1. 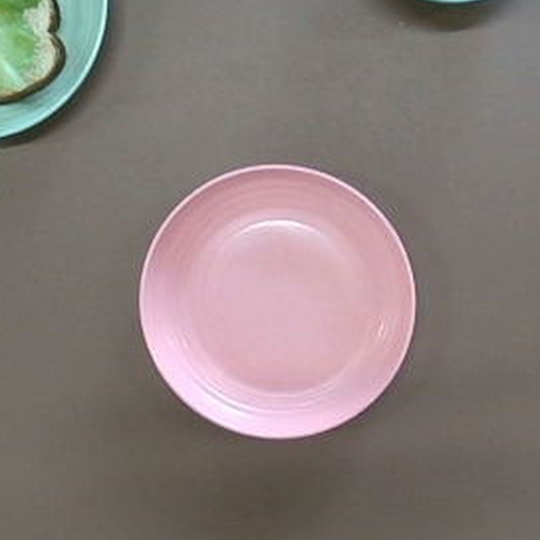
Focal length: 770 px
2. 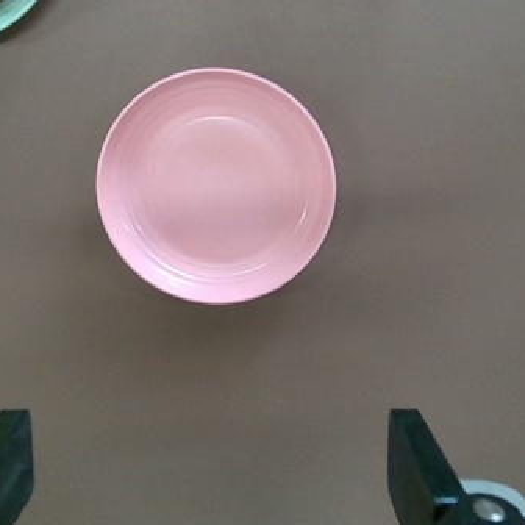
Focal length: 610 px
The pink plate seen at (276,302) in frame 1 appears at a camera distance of 57 centimeters.
